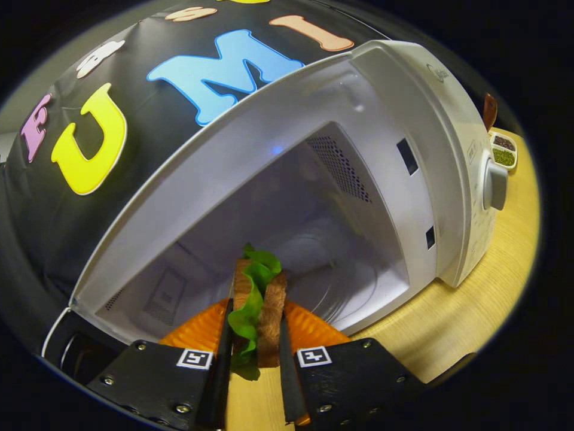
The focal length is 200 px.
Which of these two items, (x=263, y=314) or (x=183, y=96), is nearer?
(x=263, y=314)

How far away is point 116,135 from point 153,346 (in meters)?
0.50

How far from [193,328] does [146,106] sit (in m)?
0.50

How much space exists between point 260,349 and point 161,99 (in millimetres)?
530

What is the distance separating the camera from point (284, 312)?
4.41 inches

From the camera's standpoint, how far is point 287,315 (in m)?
0.11

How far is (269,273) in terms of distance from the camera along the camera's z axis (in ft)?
0.42

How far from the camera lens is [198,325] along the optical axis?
8.6cm

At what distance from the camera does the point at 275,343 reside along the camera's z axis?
0.09 m

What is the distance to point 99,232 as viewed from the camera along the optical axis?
0.32 meters

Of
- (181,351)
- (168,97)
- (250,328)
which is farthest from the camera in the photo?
(168,97)

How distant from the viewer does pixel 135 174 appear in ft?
1.07

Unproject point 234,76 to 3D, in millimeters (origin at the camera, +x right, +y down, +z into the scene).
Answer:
(-103, -375, 330)

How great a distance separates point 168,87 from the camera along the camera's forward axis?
0.29 meters

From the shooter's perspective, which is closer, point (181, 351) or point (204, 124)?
point (181, 351)

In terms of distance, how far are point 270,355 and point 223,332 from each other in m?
0.03

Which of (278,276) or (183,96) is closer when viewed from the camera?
(278,276)

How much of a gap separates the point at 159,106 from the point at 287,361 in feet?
1.71

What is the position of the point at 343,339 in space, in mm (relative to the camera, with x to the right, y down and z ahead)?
(34, 74, 80)

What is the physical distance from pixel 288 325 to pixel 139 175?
1.454 feet

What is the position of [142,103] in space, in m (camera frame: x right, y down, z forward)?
(-0.327, -0.317, 0.285)

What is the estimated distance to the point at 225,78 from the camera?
12.84 inches

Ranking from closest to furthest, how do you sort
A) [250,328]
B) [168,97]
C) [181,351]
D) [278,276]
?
[181,351], [250,328], [278,276], [168,97]
